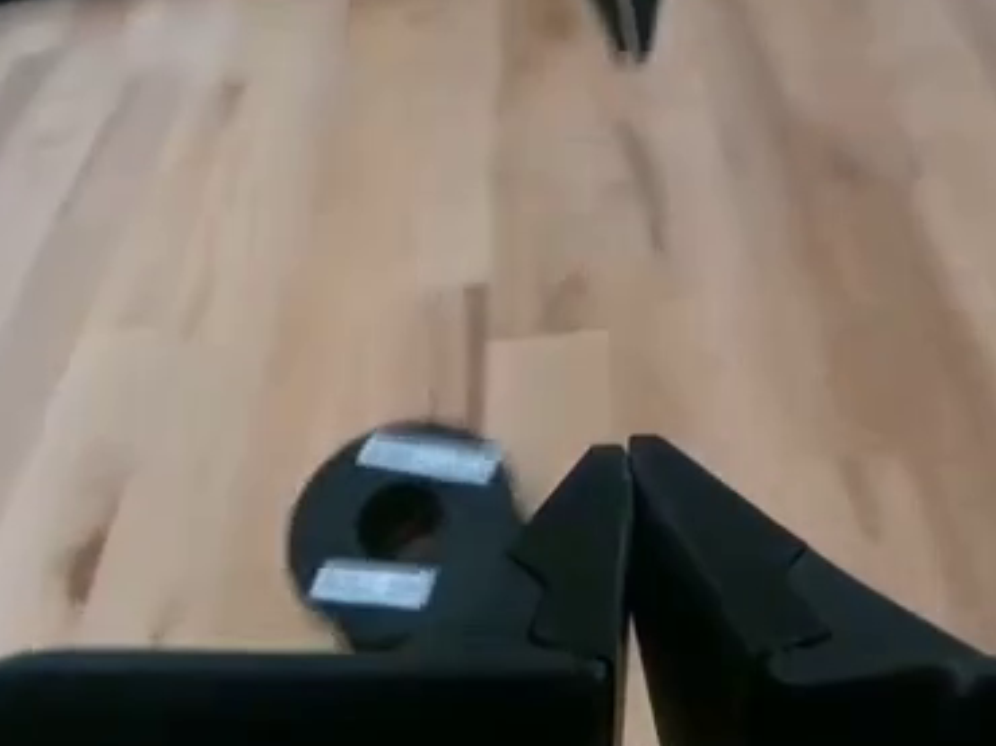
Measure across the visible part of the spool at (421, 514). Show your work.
Physical size ≈ 7.0 cm
Endpoints: (299, 590), (505, 463)
Size in the image = √((505 − 299)² + (590 − 463)²) = 242 px
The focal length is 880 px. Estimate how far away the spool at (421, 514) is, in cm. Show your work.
Distance = focal length × physical size / size in the image = 880 × 7.0 / 242 = 25.5 cm
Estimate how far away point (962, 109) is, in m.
0.384
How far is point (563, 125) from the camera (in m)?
0.421
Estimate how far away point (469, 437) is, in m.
0.276
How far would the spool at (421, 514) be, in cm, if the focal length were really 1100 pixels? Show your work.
Distance = focal length × physical size / size in the image = 1100 × 7.0 / 242 = 31.8 cm
